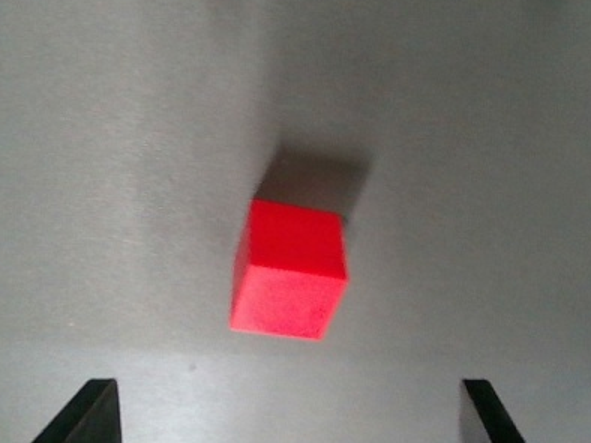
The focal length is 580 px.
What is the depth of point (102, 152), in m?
0.201
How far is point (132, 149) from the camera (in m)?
0.201
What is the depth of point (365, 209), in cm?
22.5
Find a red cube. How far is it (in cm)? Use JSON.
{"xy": [290, 283], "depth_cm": 19.8}
